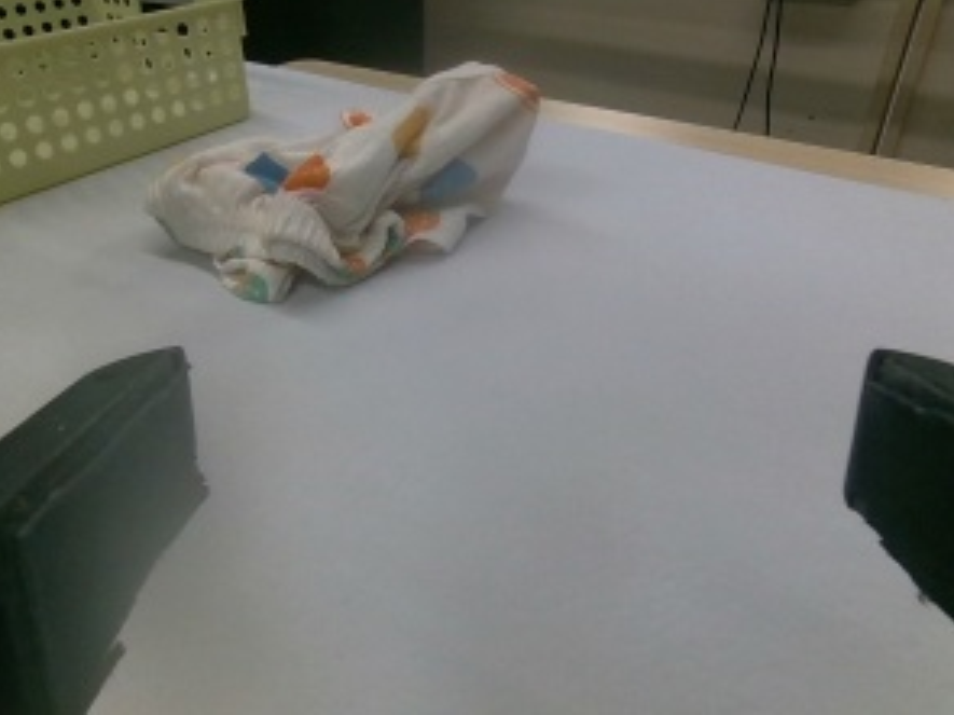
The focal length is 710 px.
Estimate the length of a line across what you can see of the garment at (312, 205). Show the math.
True size ≈ 16.6 cm
Edges: (190, 246), (527, 134)
Apparent size = √((527 - 190)² + (246 - 134)²) = 355 px
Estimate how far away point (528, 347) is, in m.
0.27
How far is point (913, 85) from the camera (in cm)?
130.0
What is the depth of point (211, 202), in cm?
31.7
